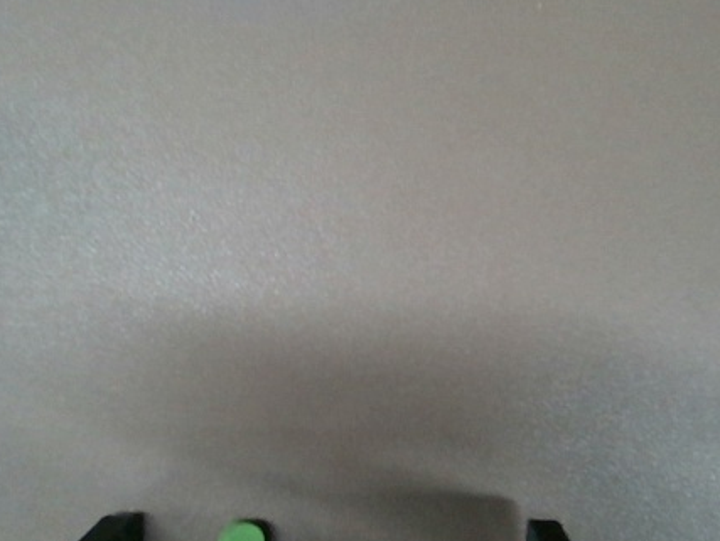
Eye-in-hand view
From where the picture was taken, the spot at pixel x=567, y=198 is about 15.6 centimeters away.
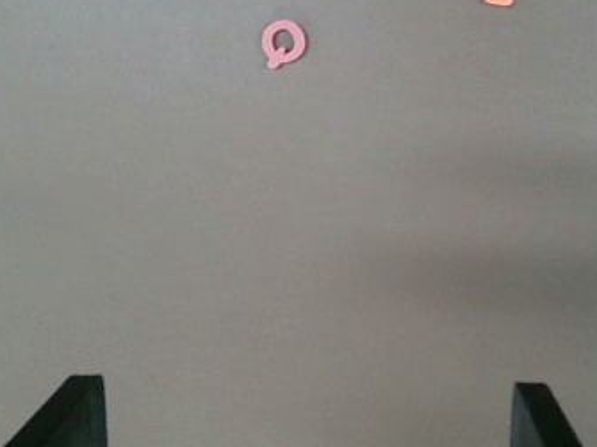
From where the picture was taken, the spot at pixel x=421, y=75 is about 51.5 centimeters away.
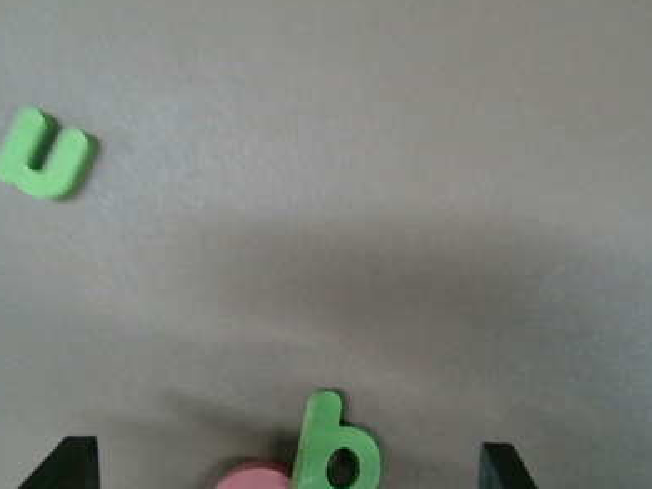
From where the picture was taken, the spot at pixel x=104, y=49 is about 20.5 centimeters away.
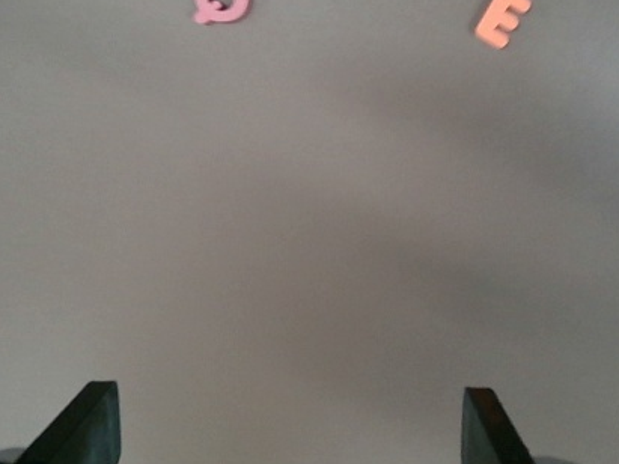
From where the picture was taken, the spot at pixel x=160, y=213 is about 41.2 centimeters away.
